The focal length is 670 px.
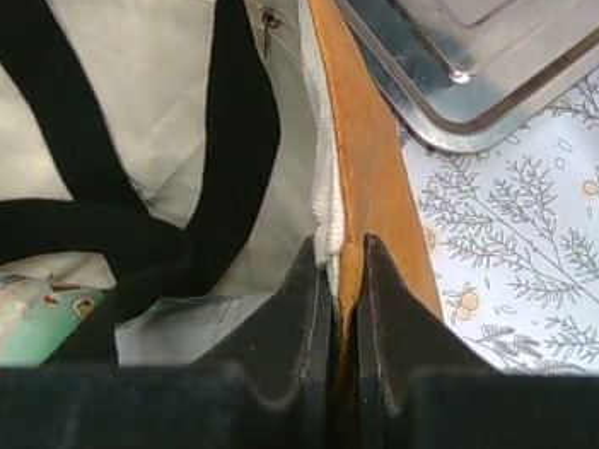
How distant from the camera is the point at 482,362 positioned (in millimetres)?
81

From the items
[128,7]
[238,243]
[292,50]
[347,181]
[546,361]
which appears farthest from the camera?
[546,361]

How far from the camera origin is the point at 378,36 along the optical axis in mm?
399

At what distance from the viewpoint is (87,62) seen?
0.29 metres

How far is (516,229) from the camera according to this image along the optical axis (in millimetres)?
379

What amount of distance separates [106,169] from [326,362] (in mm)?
266

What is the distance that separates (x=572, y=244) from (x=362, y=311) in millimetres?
312

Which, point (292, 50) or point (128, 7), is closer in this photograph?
point (292, 50)

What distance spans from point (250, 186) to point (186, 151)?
0.05 m

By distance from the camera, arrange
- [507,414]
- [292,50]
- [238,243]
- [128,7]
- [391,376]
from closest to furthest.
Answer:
[507,414]
[391,376]
[292,50]
[128,7]
[238,243]

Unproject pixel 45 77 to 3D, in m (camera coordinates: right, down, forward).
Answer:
(-0.111, -0.065, 0.299)

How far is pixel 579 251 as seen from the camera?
375 mm

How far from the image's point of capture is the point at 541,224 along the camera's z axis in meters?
0.38

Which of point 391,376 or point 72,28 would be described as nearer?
point 391,376

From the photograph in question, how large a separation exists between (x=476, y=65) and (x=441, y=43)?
2.6 centimetres

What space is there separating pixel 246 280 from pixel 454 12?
211 mm

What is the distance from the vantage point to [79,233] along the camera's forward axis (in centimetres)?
34.4

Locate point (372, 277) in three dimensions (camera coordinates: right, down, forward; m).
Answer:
(0.013, 0.009, 0.115)

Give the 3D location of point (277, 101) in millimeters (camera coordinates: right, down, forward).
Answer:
(-8, -44, 239)

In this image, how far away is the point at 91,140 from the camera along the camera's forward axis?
1.050ft

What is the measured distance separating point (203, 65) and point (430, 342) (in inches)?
8.39

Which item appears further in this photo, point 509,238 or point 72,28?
point 509,238

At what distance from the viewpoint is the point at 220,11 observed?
0.722 feet
